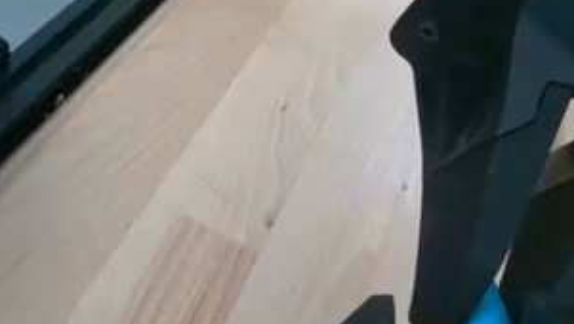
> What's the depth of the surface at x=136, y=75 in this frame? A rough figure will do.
29cm
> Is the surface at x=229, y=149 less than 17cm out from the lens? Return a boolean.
false
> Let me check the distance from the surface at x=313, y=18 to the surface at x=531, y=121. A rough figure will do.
26cm
